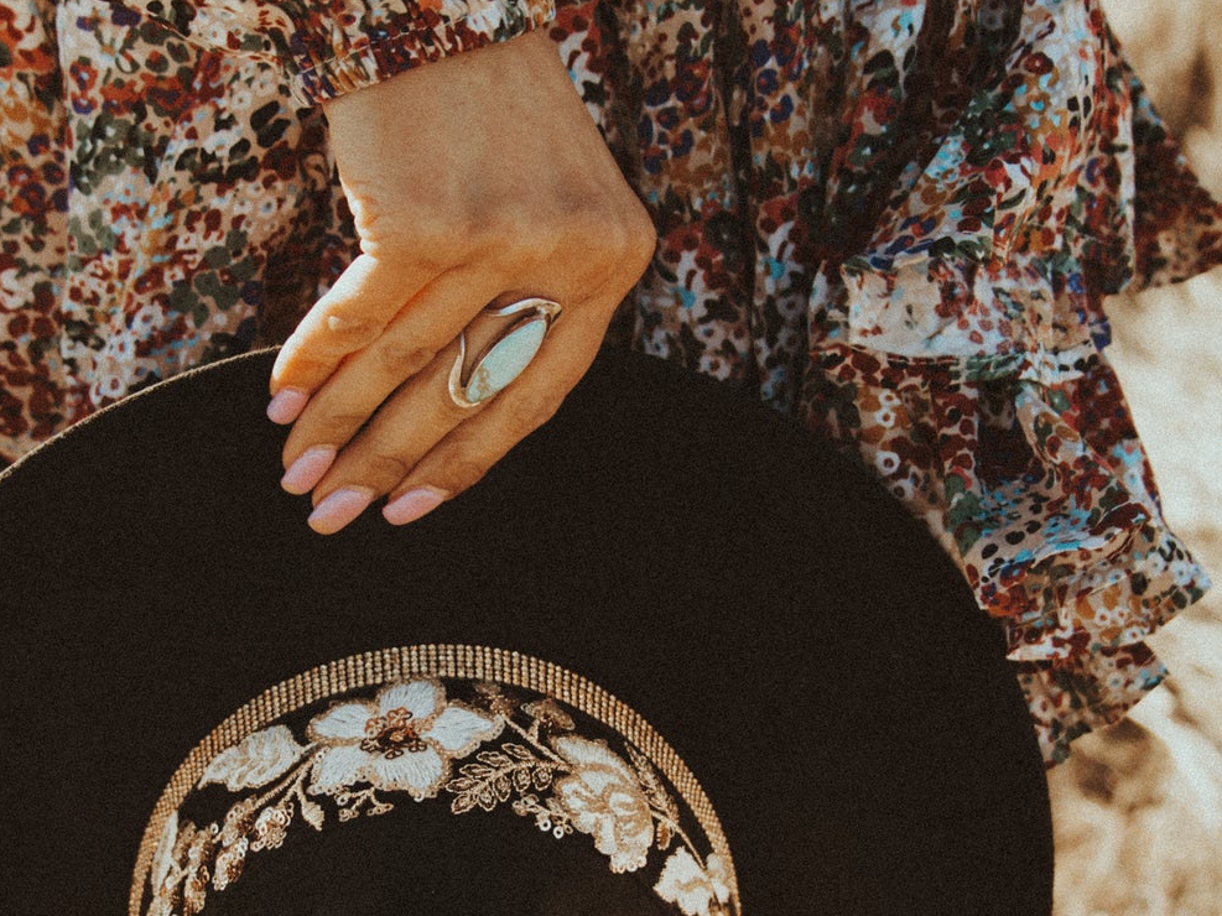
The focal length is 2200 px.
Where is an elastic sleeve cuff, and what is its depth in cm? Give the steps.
Location: (404, 46)
Edge pixels: (289, 74), (554, 6)
Apparent size = √((554 − 289)² + (74 − 6)²) = 274 px
True size ≈ 7.2 cm
Depth = focal length × true size / apparent size = 2200 × 7.2 / 274 = 57.8 cm
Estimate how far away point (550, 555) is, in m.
0.664
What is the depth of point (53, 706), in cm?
67.7
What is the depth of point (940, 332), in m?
0.647
